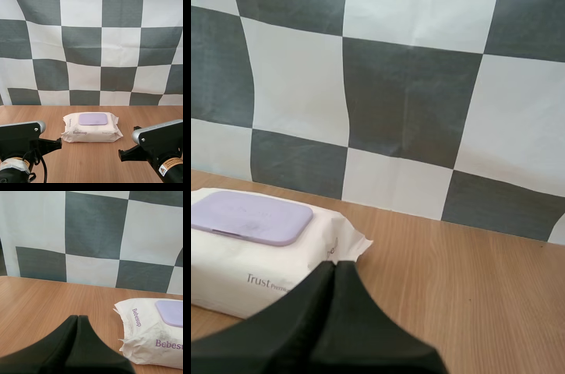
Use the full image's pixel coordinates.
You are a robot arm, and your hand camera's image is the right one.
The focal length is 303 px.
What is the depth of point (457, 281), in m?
0.345
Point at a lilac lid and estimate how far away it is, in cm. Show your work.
Location: (246, 217)
Edge pixels: (191, 206), (304, 228)
Size in pixels = sqrt((304 - 191)**2 + (228 - 206)**2) = 115 px
Physical size ~ 10.8 cm
Depth = focal length * physical size / size in pixels = 303 * 10.8 / 115 = 28.5 cm
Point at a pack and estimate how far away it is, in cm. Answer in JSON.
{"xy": [232, 248], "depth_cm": 24.3}
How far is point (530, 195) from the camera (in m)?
0.406
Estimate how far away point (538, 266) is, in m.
0.386
